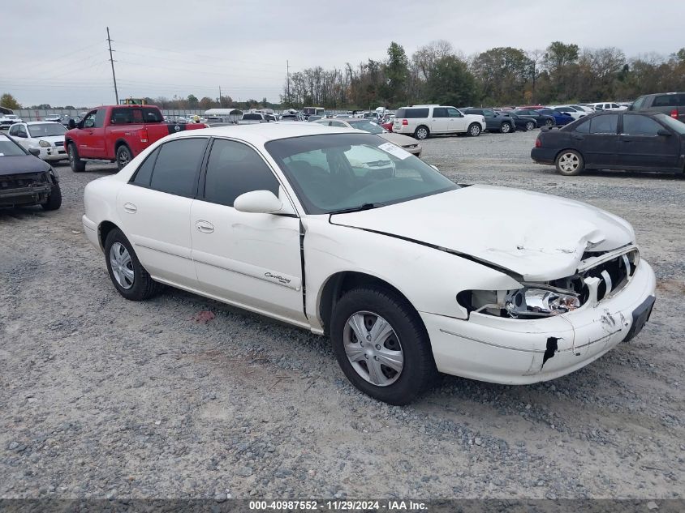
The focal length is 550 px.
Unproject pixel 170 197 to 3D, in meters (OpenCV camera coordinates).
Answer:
(-1.43, -0.49, 4.57)

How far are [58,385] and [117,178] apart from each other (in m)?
2.28

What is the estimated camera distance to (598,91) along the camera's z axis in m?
70.7

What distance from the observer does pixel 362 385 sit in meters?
3.45

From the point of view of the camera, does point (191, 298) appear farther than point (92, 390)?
Yes

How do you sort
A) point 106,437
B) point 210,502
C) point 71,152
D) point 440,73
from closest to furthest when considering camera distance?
1. point 210,502
2. point 106,437
3. point 71,152
4. point 440,73

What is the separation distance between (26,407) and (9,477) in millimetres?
759

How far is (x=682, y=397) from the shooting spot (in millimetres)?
3334

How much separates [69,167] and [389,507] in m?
19.8

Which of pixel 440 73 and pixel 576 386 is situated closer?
pixel 576 386

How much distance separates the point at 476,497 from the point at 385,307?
1070 mm

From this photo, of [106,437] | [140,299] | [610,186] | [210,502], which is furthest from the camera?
[610,186]

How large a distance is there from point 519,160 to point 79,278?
14.3m

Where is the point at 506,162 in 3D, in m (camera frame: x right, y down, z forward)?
(5.04, -2.90, 16.93)

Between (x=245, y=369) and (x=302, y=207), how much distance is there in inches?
48.9

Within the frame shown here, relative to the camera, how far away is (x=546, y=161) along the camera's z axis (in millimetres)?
13613

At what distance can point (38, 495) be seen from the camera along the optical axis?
8.82ft

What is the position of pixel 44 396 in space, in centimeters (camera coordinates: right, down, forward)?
(-197, 93, 362)

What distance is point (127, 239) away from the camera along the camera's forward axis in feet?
16.8

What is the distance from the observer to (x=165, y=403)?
3.48 meters

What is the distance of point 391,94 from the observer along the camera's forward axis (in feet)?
246

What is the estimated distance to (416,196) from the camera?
3.97 metres

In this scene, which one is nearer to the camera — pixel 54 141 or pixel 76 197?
pixel 76 197
